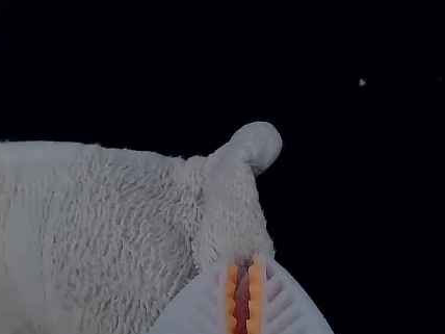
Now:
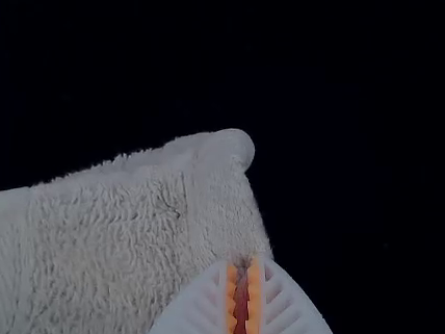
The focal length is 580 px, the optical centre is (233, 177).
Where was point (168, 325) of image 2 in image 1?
moved
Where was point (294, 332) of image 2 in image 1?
moved
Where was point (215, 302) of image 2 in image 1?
moved
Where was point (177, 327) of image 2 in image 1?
moved
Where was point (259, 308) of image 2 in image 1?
moved
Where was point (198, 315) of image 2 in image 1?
moved
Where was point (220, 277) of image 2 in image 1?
moved
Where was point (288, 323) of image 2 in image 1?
moved
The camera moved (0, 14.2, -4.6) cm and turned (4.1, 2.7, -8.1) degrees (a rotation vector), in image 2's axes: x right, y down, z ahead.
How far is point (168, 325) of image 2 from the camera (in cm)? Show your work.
Match in image 1: it moved, so can't triangulate
Depth ≈ 10.9 cm
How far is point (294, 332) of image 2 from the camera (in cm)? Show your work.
Match in image 1: it moved, so can't triangulate
Depth ≈ 10.7 cm
